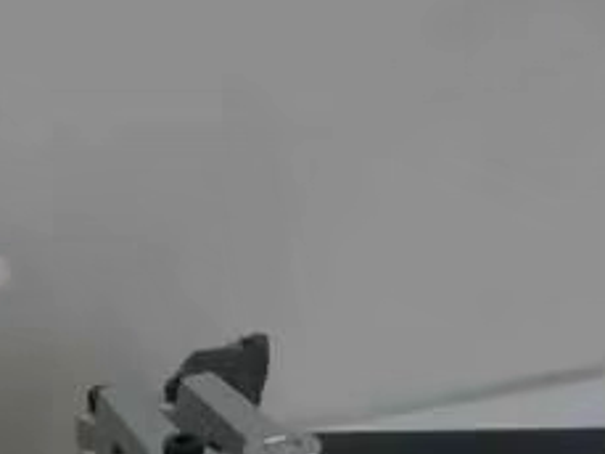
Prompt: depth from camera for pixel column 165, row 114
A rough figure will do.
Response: 71 centimeters, roughly.

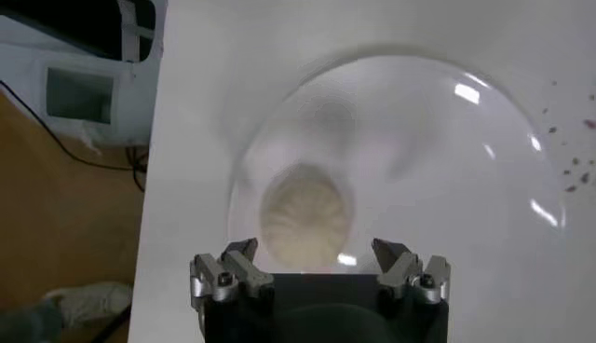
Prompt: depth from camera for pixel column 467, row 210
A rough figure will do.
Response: 31 centimeters, roughly.

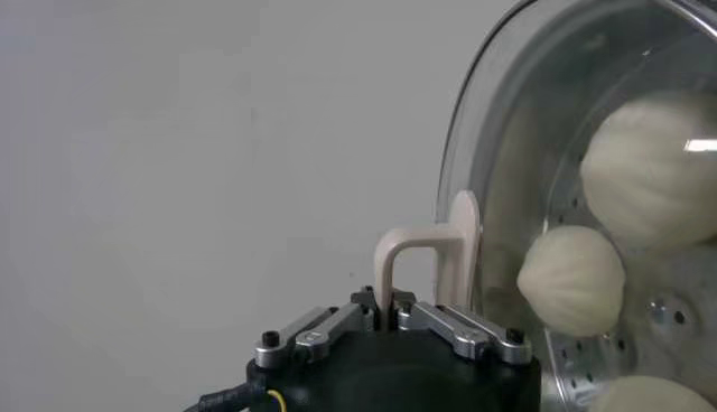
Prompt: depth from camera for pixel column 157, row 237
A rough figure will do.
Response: 53 centimeters, roughly.

